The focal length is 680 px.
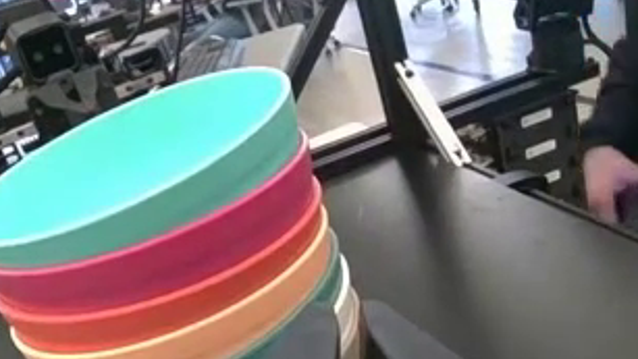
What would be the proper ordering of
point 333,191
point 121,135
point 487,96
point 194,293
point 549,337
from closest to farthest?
point 194,293, point 121,135, point 549,337, point 333,191, point 487,96

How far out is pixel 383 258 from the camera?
58.1cm

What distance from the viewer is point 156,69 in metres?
0.63

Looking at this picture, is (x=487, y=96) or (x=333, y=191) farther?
(x=487, y=96)

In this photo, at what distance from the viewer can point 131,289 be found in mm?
223

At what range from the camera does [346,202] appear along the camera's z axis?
71.4cm

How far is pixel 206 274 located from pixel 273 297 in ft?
0.10

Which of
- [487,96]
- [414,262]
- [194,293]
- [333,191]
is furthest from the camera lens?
[487,96]

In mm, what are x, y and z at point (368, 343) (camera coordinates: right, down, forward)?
(7, 23, 92)

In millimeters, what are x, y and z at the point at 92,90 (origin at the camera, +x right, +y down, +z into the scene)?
(-195, -76, 572)

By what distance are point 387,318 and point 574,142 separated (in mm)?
862

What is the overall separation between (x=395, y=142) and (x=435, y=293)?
333mm

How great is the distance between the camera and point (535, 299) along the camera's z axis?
46.8 centimetres

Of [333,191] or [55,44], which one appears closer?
[55,44]

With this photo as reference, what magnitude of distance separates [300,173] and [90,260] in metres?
0.09

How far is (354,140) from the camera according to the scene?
0.84 metres

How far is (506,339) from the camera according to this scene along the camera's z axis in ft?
1.43

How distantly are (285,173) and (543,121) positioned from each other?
700mm

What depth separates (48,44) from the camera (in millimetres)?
594

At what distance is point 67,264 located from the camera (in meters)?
0.22

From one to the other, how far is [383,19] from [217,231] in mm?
592

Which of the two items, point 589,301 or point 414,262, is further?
point 414,262

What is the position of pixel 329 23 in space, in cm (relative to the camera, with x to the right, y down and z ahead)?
(1.0, -17.7, 78.2)
